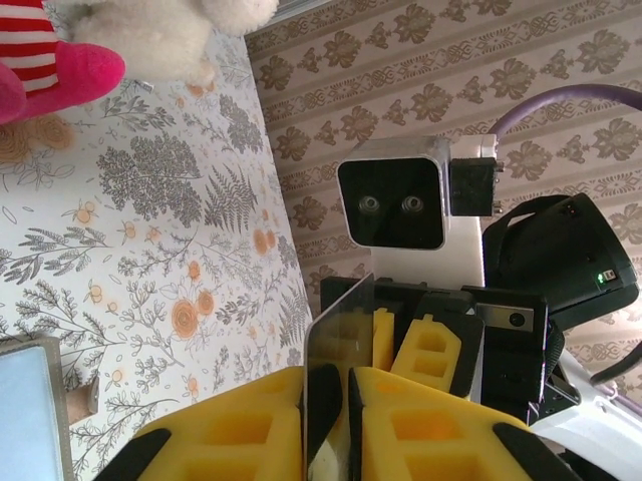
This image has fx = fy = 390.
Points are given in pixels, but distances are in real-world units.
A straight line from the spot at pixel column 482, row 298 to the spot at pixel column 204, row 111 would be 0.458 meters long.
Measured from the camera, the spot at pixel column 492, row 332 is 0.167 meters away.
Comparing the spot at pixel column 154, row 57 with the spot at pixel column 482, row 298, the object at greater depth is the spot at pixel column 154, row 57.
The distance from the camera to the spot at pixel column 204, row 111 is 0.515 meters.
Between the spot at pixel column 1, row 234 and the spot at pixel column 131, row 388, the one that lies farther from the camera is the spot at pixel column 131, row 388.
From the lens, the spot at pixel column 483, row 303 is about 0.167 meters away.
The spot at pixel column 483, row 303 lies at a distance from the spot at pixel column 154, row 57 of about 0.350 meters.
